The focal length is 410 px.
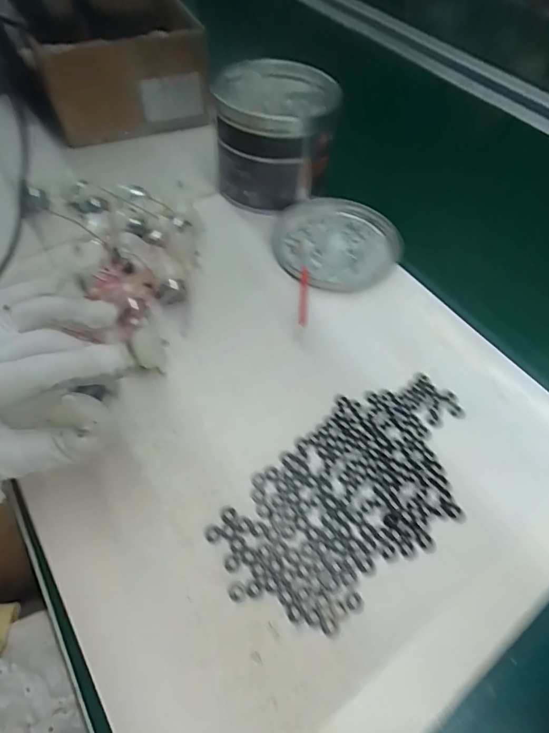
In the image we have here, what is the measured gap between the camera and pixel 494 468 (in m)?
0.305

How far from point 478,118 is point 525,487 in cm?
62.2

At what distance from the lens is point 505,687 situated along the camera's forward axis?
233mm

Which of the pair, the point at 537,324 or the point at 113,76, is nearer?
the point at 113,76

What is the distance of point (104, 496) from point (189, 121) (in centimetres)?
47.0

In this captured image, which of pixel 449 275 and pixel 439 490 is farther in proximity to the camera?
pixel 449 275

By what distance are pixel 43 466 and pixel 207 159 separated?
0.531 m

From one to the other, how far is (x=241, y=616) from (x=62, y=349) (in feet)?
0.609

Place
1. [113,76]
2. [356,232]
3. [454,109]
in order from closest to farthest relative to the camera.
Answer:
[356,232] → [113,76] → [454,109]

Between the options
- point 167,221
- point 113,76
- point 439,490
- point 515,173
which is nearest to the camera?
point 439,490

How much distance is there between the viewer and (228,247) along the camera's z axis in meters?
0.420

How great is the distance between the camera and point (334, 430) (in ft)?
1.038

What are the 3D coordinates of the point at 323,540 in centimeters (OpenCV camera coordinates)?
(3.2, 11.5, 27.1)

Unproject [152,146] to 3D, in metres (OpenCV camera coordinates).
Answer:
(-0.164, -0.296, 0.551)

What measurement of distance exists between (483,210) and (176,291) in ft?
2.122

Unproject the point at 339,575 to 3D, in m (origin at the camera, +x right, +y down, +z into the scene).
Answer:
(0.041, 0.132, 0.259)

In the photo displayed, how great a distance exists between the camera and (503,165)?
708 millimetres

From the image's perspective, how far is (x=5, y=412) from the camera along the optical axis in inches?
8.55

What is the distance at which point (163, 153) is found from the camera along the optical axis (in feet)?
1.873

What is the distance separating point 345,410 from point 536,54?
1.136 meters

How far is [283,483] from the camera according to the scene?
0.950ft

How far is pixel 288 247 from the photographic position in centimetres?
42.4

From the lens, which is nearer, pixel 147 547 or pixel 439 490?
pixel 147 547
